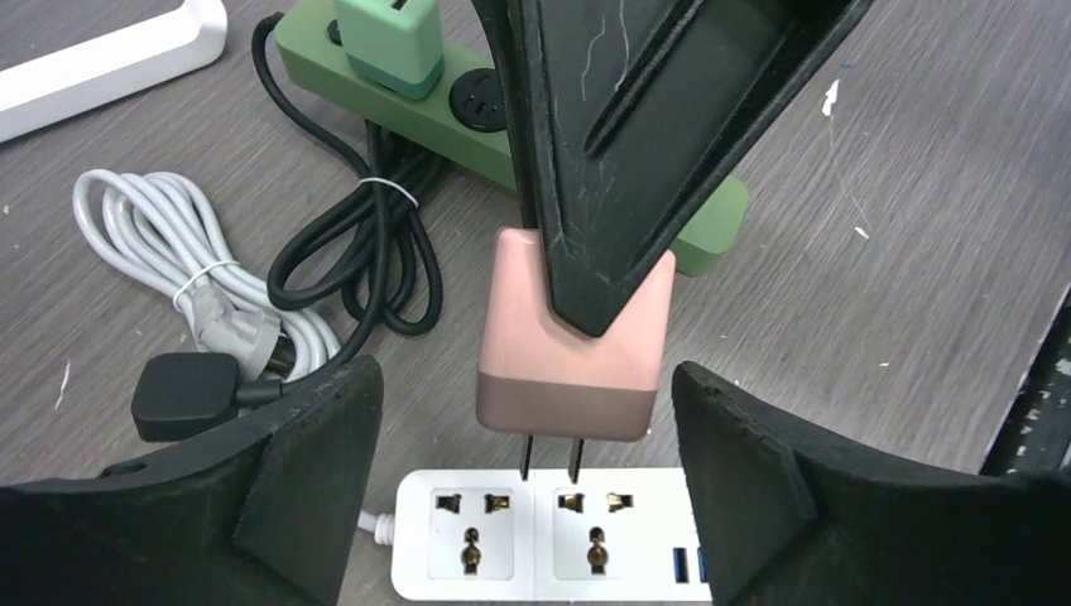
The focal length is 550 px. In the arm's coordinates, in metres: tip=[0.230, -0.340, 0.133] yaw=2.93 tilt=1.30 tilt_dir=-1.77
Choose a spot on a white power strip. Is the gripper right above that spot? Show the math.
White power strip: pixel (537, 542)
Going straight down, the gripper lands at: (526, 371)
Gap right in the image ≈ 0.000 m
Gap up in the image ≈ -0.042 m
Image right, in the arm's axes = (cos(yaw), sin(yaw)) = (cos(2.93), sin(2.93)) = (-0.978, 0.210)
Image up, in the arm's axes = (-sin(yaw), cos(yaw)) = (-0.210, -0.978)
Move = gap right × image right + gap up × image up = 0.000 × (-0.978, 0.210) + (-0.042) × (-0.210, -0.978) = (0.009, 0.041) m
New position = tip + move = (0.230, -0.340) + (0.009, 0.041) = (0.239, -0.299) m
Distance to move = √(0.009² + 0.041²) = 0.042 m
Lined up (within 0.02 m)? 0.042 ≥ 0.02, so no
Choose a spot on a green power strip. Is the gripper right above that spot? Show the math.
Green power strip: pixel (422, 120)
Going straight down, the gripper lands at: (526, 371)
Gap right in the image ≈ -0.055 m
Gap up in the image ≈ 0.146 m
Image right, in the arm's axes = (cos(yaw), sin(yaw)) = (cos(2.93), sin(2.93)) = (-0.978, 0.210)
Image up, in the arm's axes = (-sin(yaw), cos(yaw)) = (-0.210, -0.978)
Move = gap right × image right + gap up × image up = -0.055 × (-0.978, 0.210) + 0.146 × (-0.210, -0.978) = (0.023, -0.154) m
New position = tip + move = (0.230, -0.340) + (0.023, -0.154) = (0.253, -0.494) m
Distance to move = √(0.023² + (-0.154)²) = 0.156 m
Lined up (within 0.02 m)? 0.156 ≥ 0.02, so no
